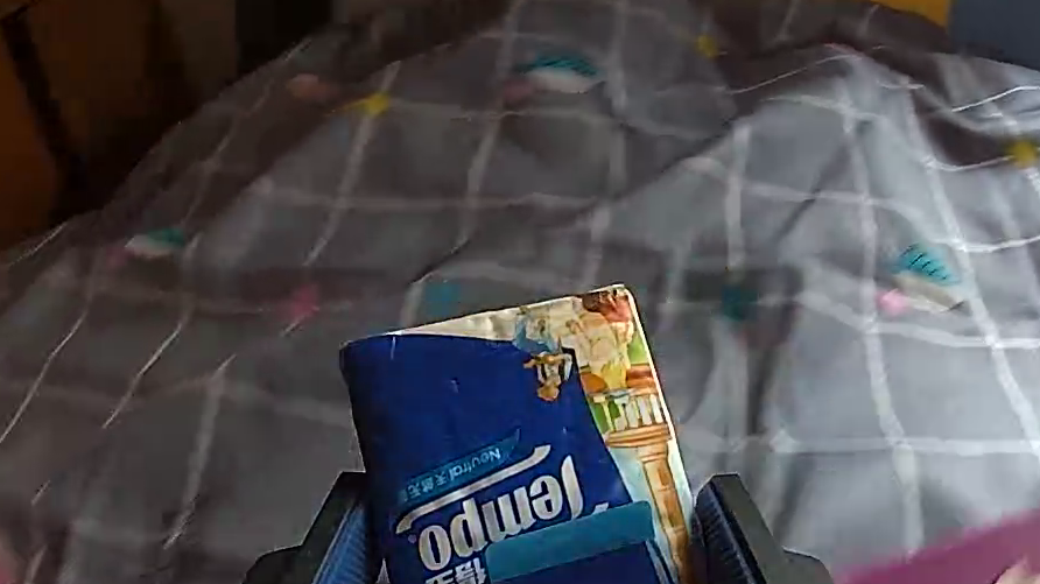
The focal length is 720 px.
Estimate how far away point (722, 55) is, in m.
0.720
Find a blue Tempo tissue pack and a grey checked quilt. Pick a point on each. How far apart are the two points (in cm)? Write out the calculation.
Blue Tempo tissue pack: pixel (525, 469), depth: about 10.9 cm
Grey checked quilt: pixel (58, 448), depth: about 39.9 cm
Offset across the image: about 32.9 cm
Depth offset = 39.9 - 10.9 = 29.0 cm
Total distance = sqrt(offset across the image^2 + depth offset^2) = sqrt(32.9^2 + 29.0^2) = 43.9 cm
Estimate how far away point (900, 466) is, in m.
0.355
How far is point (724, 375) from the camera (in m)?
0.419
